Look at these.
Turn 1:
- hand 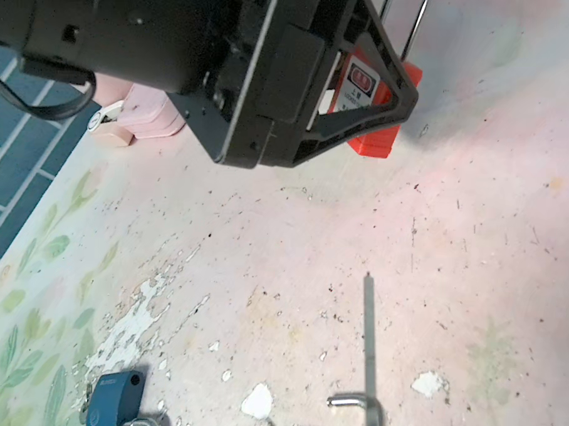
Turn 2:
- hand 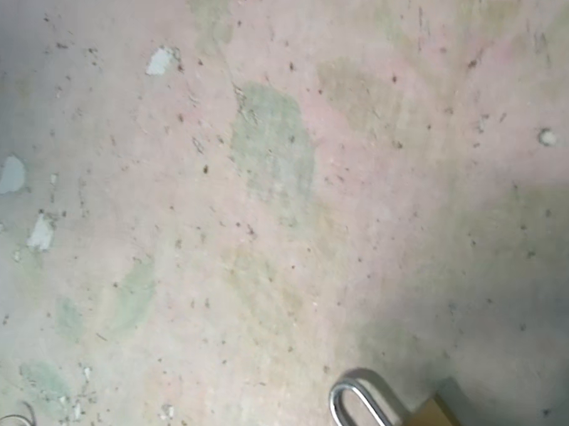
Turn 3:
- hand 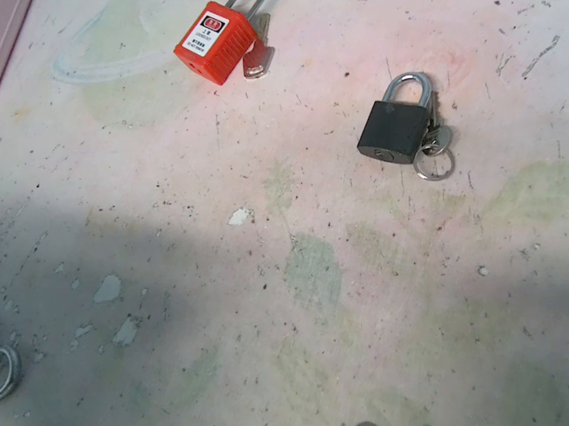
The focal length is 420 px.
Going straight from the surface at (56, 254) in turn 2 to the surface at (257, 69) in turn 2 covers 12 centimeters.
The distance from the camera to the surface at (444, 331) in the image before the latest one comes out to 11 centimeters.
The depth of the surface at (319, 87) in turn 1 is 15 centimeters.
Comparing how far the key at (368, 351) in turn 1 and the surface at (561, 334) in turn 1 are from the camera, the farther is the key at (368, 351) in turn 1.
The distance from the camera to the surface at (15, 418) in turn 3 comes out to 30 centimeters.
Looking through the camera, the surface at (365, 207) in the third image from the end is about 25 centimeters away.
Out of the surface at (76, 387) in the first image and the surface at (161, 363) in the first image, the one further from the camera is the surface at (76, 387) in the first image.
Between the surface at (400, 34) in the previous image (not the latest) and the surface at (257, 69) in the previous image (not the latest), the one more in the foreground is the surface at (400, 34) in the previous image (not the latest).
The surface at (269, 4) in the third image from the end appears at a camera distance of 12 centimeters.
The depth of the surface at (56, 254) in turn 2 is 21 centimeters.
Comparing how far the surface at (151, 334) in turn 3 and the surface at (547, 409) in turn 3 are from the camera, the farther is the surface at (151, 334) in turn 3.
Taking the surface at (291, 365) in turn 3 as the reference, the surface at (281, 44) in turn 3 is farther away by 9 centimeters.
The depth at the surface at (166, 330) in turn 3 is 26 centimeters.
